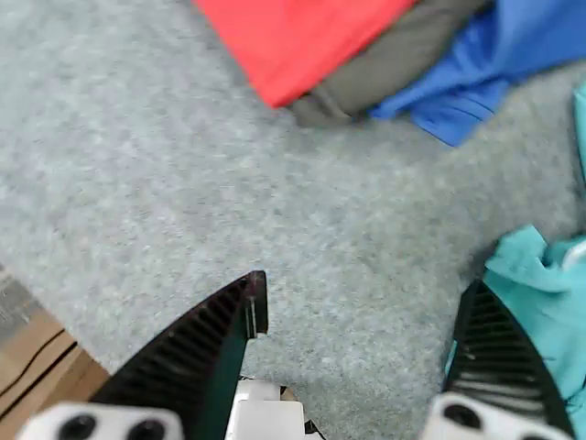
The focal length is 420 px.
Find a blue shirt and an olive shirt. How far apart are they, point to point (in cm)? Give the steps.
Blue shirt: at (522, 55), depth ≈ 17.7 cm
Olive shirt: at (394, 64), depth ≈ 17.0 cm
Gap across the image ≈ 5.7 cm
Depth gap = 17.7 − 17.0 = 0.7 cm
Distance = √(gap across the image² + depth gap²) = √(5.7² + 0.7²) = 5.7 cm
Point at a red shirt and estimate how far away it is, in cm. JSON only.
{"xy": [293, 38], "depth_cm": 17.5}
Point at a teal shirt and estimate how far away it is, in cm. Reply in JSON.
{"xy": [549, 285], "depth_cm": 23.2}
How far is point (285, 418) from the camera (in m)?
0.240
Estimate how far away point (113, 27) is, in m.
0.207
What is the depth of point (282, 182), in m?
0.232
